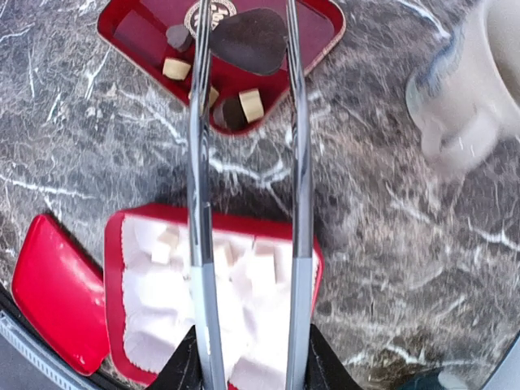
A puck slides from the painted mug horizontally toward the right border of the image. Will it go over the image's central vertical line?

No

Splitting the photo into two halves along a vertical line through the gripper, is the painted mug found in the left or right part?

Right

